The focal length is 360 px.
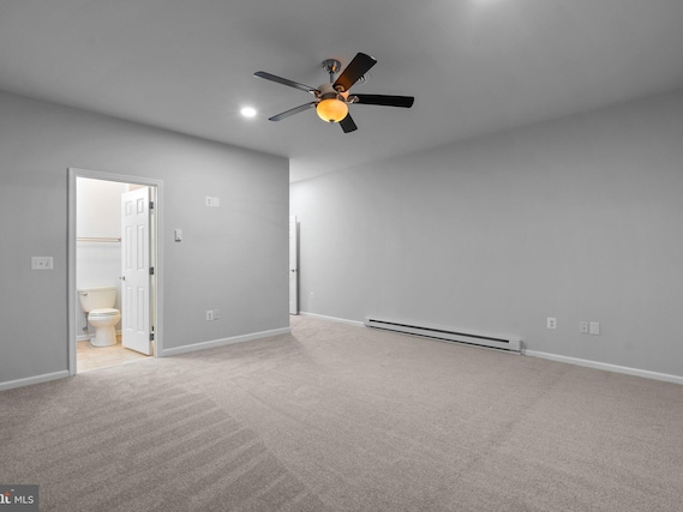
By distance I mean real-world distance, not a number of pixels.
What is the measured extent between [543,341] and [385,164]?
10.6ft

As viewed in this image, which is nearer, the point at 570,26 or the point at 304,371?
the point at 570,26

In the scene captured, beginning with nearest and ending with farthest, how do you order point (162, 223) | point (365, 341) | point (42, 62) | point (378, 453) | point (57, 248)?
point (378, 453), point (42, 62), point (57, 248), point (162, 223), point (365, 341)

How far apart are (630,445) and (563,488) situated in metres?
0.78

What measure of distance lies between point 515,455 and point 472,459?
28cm

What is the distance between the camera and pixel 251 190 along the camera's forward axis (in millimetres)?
4951

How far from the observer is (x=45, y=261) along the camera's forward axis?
3.32 metres

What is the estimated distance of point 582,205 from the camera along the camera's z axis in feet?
12.5

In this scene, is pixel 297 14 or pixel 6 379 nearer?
pixel 297 14

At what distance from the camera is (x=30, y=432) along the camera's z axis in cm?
234

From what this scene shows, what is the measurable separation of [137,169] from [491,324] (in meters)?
4.53

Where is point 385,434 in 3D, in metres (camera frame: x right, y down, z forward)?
(0.29, 1.16, 2.32)

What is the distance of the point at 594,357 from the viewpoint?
3.74 metres

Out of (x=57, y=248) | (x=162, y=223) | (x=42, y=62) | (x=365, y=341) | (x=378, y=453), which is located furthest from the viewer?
(x=365, y=341)

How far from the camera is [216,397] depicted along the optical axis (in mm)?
2917

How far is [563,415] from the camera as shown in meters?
2.63

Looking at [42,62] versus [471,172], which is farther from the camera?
[471,172]

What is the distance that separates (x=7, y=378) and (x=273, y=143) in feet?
11.8

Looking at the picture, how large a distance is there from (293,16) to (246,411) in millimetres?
2709

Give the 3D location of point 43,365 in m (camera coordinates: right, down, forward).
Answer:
(-2.76, 1.01, 3.30)

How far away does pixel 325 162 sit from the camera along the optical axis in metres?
5.64

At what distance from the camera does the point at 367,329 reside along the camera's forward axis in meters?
5.63

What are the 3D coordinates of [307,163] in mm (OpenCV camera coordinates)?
(-532, -1465, 5665)
